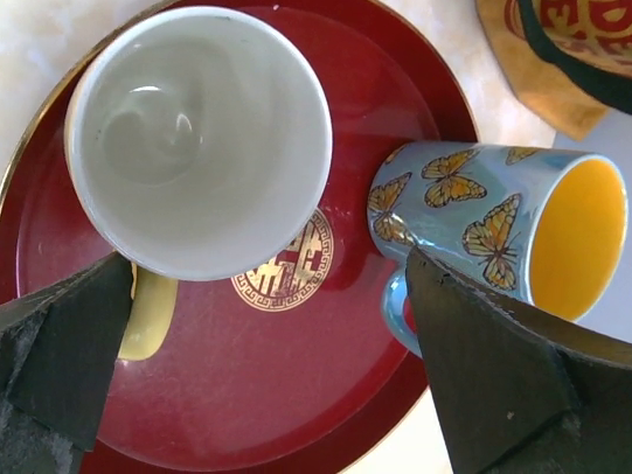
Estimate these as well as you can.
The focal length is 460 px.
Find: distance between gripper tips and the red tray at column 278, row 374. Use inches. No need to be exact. It measures 7 inches.
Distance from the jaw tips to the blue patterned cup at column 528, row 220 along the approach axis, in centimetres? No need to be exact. Estimated 4 centimetres.
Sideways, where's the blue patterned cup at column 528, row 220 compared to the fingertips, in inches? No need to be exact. Best guess: 4 inches right.
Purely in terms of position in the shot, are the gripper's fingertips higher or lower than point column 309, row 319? The gripper's fingertips are higher in the shot.
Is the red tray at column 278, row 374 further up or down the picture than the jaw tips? In the picture, the red tray at column 278, row 374 appears further down.
